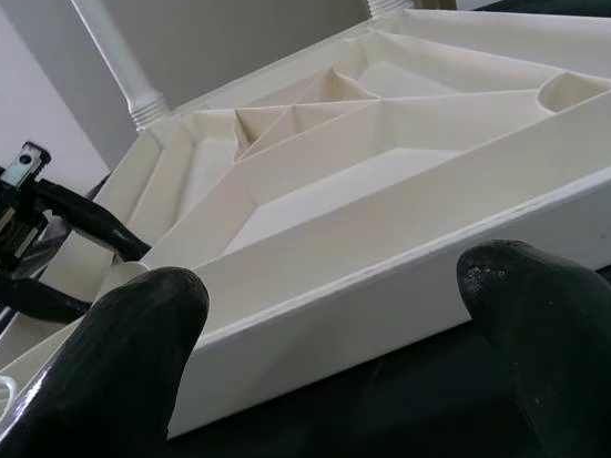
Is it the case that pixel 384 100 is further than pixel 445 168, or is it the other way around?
pixel 384 100

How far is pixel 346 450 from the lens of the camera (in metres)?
0.135

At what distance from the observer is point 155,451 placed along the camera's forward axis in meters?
0.074

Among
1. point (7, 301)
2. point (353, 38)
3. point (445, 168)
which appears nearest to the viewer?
point (445, 168)

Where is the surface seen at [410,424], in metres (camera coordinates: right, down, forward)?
(0.031, 0.058, 0.132)

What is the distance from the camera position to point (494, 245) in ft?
0.302

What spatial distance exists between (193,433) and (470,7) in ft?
1.480

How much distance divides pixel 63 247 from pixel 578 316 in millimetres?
244

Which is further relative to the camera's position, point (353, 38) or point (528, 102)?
point (353, 38)

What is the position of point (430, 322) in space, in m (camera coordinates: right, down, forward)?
(0.040, 0.030, 0.144)

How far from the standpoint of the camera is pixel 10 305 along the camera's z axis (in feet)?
0.665

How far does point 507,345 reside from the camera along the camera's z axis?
84 mm

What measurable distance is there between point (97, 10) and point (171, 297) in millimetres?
502

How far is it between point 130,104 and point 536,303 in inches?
20.35

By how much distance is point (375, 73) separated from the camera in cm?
40.4

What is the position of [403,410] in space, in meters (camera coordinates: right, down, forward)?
(0.030, 0.056, 0.137)

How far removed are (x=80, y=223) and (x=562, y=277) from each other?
228 millimetres

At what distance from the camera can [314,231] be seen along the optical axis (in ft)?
0.466

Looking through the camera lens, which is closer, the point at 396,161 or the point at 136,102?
the point at 396,161

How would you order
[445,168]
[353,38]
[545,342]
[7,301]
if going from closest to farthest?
1. [545,342]
2. [445,168]
3. [7,301]
4. [353,38]

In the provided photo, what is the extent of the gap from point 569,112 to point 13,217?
0.238 metres

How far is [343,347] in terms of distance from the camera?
14.7 cm

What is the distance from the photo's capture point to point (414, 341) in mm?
149
